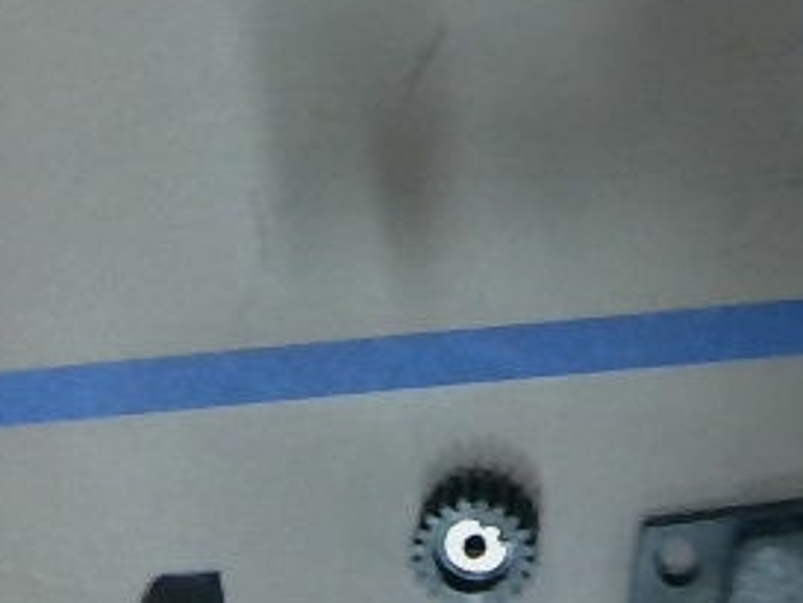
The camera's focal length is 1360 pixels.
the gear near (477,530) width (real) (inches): 0.8
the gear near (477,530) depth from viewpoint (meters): 0.237
